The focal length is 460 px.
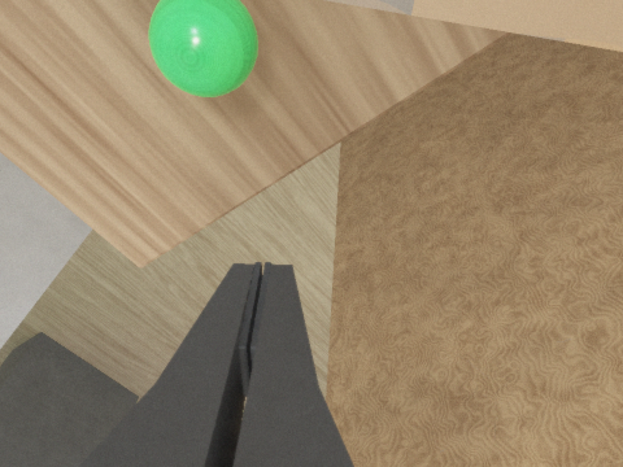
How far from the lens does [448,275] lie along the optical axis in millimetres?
407

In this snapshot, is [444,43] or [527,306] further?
[527,306]

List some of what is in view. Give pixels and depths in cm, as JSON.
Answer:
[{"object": "ball", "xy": [204, 44], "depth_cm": 15.6}]

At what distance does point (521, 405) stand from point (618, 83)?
34.0 cm

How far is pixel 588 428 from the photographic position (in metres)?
0.26

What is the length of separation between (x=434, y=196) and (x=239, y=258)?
0.98 metres

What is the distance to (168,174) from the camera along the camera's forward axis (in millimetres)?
234

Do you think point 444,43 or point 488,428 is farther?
point 488,428

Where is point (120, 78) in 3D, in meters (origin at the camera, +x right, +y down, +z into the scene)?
(-0.085, -0.069, 0.206)

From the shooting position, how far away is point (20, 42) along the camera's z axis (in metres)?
0.20

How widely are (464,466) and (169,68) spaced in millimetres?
276

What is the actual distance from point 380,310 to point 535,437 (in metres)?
0.18

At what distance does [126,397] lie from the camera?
1.85 meters

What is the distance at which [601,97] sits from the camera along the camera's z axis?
17.53 inches

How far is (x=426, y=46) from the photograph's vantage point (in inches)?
7.39

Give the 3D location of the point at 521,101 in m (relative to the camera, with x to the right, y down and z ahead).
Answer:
(0.241, -0.151, 0.529)

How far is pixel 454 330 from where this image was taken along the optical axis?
36.1 centimetres

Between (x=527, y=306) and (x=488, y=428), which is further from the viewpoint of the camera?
(x=527, y=306)
